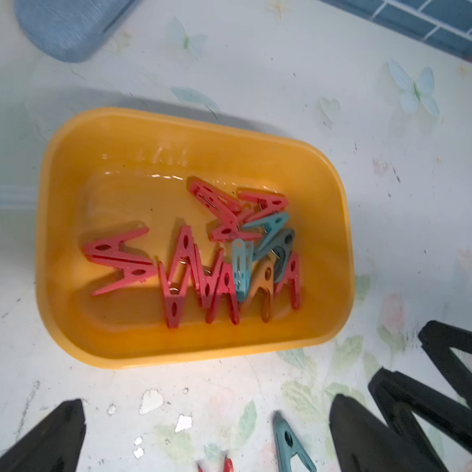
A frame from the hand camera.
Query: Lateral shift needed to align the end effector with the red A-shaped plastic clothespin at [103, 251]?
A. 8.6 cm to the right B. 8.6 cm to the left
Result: B.
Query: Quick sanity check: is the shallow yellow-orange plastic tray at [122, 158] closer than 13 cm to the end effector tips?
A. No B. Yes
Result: A.
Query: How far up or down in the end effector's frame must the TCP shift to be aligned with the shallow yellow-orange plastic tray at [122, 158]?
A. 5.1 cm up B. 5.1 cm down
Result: A.
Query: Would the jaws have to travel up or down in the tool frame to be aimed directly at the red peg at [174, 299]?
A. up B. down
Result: B.
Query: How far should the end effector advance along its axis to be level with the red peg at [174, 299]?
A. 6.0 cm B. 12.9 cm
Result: B.
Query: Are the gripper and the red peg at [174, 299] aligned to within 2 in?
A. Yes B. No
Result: B.
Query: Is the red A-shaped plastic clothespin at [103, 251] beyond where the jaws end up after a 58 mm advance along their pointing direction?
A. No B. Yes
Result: B.
